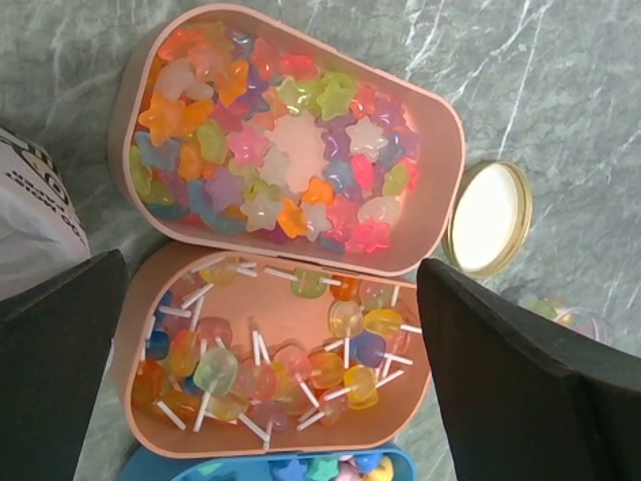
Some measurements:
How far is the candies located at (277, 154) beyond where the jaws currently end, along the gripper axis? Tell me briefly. Around 10.8 centimeters to go.
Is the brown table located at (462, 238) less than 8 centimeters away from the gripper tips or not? I don't see any brown table in this image.
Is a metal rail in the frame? no
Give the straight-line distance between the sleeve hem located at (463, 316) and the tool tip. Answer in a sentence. I can't find the sleeve hem in this picture.
